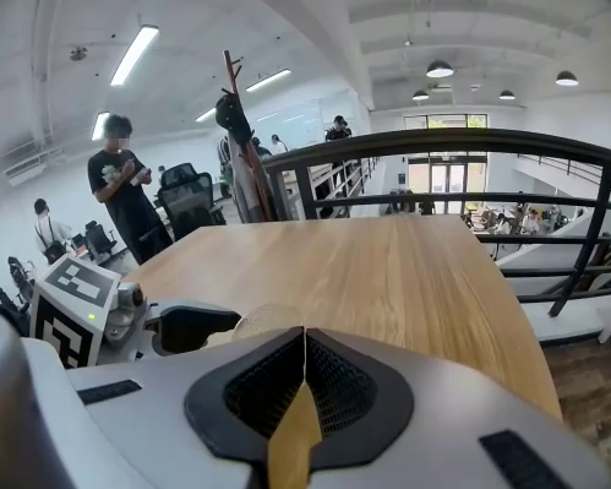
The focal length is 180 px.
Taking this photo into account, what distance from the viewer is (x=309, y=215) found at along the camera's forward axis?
80.7 cm

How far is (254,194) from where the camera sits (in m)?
1.089

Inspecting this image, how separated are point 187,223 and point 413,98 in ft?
20.793

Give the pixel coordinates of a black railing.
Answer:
(500, 148)

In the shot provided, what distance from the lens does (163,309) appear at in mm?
169

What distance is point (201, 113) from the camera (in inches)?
169.91

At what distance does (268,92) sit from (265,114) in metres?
0.630

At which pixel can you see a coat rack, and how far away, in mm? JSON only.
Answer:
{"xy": [233, 77], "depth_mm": 775}

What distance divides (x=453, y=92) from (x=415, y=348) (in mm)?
7078

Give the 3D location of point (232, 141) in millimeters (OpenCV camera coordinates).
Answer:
(-425, -592, 940)

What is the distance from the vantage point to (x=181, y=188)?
133.6 centimetres

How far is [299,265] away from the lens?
43.5cm

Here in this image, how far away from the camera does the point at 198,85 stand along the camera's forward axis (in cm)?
332.0

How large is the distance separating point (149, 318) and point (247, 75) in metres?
5.499

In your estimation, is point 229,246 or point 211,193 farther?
point 211,193

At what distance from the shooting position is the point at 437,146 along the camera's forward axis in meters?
0.483

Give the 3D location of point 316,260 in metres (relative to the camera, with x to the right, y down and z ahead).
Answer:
(0.026, 0.038, 0.438)

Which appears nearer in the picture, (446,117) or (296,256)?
(296,256)

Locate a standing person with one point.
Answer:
[127, 193]

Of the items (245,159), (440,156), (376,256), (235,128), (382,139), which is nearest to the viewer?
(376,256)
